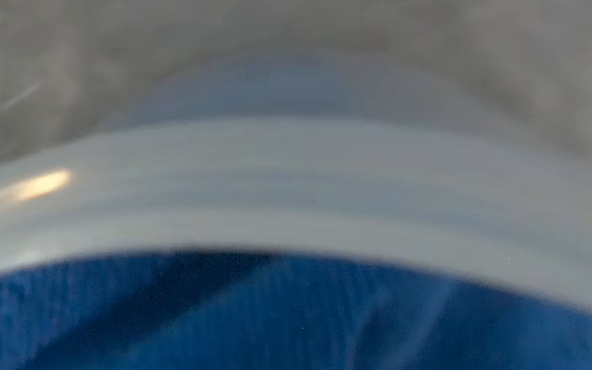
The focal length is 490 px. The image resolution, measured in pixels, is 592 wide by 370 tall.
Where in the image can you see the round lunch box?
(285, 181)

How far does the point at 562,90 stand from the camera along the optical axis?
0.122 meters

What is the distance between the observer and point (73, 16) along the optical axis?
0.110m

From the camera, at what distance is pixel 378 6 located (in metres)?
0.113

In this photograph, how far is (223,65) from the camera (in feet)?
0.382

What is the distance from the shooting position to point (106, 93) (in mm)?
118

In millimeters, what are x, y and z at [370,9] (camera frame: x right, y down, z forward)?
(16, -37, 113)

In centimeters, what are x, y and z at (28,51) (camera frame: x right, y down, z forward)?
(-6.8, -3.1, 11.3)

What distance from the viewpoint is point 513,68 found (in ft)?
0.392

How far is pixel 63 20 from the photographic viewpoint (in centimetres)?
11.0

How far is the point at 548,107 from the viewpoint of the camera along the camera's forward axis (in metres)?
0.123
